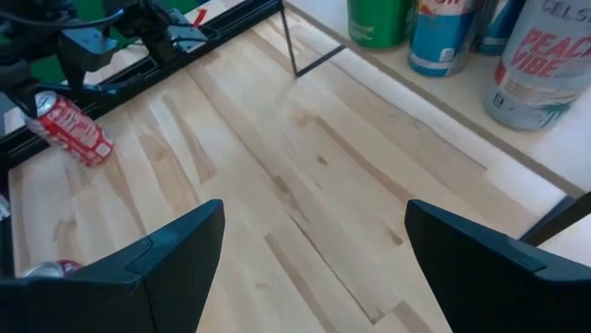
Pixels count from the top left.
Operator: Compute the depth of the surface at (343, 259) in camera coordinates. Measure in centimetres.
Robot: 35 centimetres
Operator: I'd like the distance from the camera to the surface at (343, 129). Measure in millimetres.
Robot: 452 millimetres
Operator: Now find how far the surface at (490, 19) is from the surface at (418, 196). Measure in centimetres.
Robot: 20 centimetres
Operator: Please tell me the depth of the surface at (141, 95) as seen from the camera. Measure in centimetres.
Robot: 59 centimetres
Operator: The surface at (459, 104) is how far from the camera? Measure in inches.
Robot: 10 inches
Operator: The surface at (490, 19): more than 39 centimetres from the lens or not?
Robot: no
